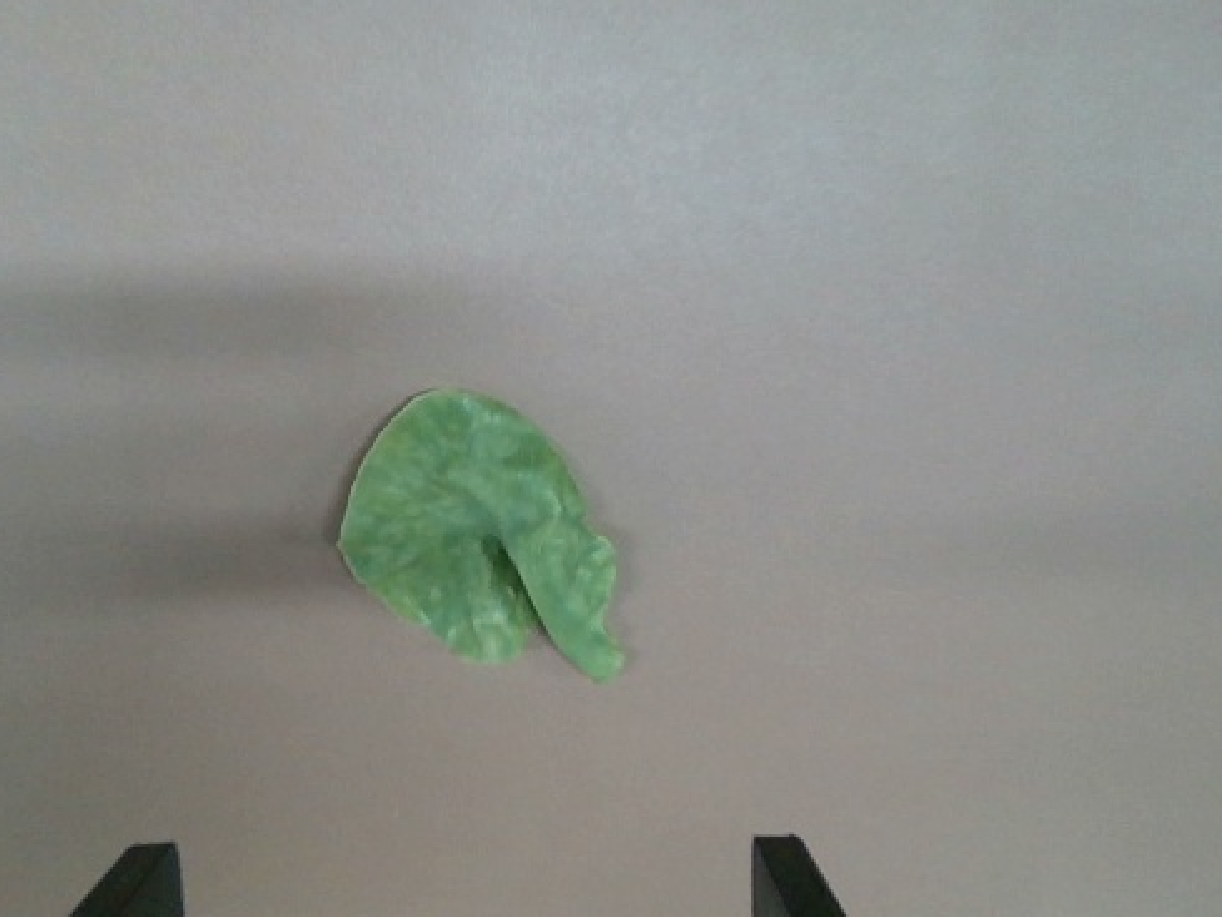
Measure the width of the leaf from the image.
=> Close to 11.8 centimeters.
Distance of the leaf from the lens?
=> Around 39.9 centimeters.
